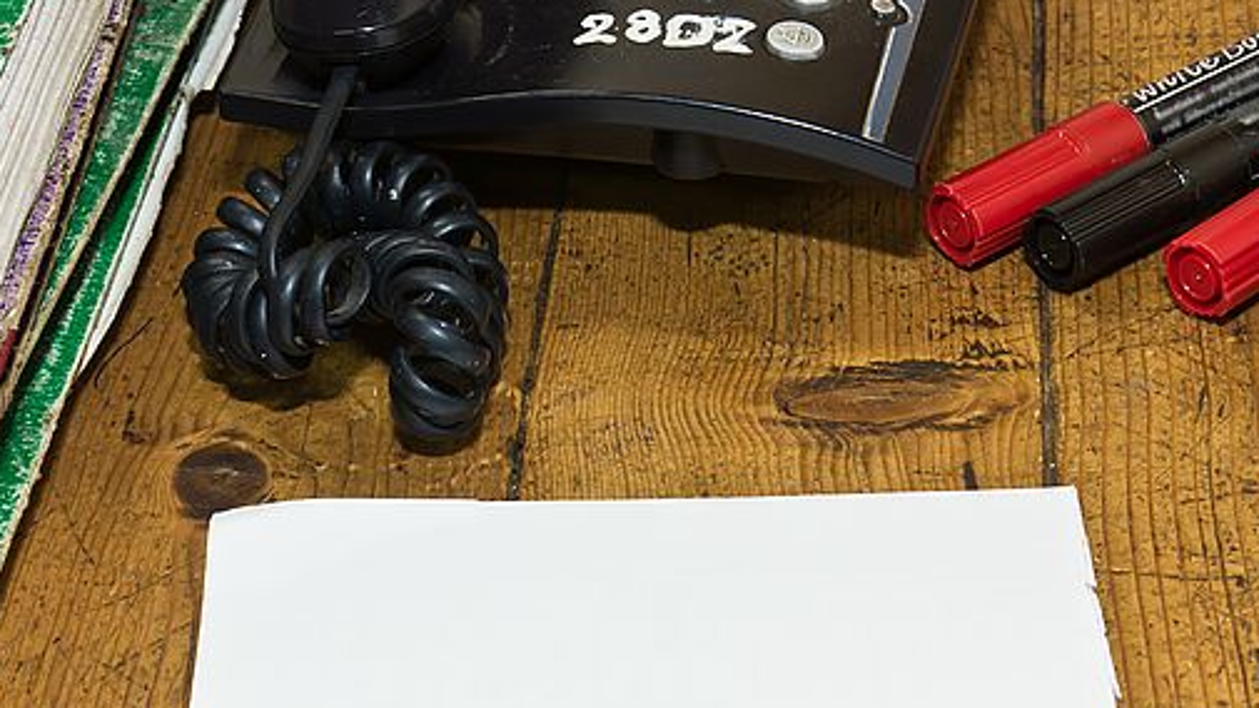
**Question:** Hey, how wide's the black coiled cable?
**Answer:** 5.7 centimetres.

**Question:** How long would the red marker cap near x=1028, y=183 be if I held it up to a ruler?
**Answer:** 4.6 centimetres.

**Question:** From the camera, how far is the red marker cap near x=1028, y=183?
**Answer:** 64.5 centimetres.

